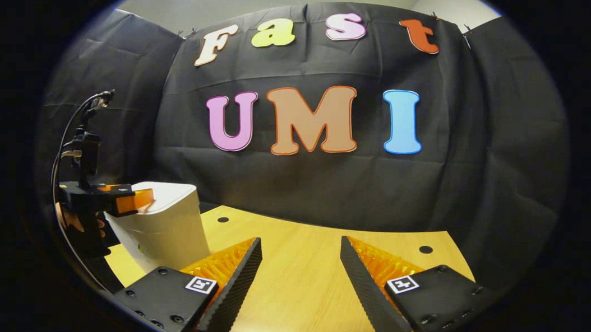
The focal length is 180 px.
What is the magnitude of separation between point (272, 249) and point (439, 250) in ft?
1.87

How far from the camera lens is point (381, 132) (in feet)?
2.17

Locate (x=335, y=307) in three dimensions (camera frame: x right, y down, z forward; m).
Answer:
(0.082, 0.335, 0.271)

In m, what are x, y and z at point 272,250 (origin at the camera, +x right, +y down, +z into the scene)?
(-0.072, 0.298, 0.520)

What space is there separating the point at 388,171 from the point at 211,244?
0.72 meters

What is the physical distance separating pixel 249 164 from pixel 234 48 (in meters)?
0.76

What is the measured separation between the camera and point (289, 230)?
0.67 meters

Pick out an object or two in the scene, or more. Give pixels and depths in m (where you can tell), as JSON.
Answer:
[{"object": "white bin", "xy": [166, 229]}, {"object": "bare wooden table", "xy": [304, 295], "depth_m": 0.316}]

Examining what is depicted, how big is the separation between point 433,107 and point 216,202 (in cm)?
117.0

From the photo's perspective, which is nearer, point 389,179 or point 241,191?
point 389,179

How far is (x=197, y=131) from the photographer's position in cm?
91.3

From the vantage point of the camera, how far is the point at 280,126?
77.5cm

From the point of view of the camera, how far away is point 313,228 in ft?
2.27

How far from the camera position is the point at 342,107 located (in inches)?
27.14

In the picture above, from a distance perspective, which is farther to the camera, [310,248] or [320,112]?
[320,112]

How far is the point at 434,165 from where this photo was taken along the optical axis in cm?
59.9

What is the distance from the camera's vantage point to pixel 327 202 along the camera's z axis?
764 mm

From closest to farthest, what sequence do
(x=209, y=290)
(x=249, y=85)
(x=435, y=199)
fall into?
(x=209, y=290)
(x=435, y=199)
(x=249, y=85)
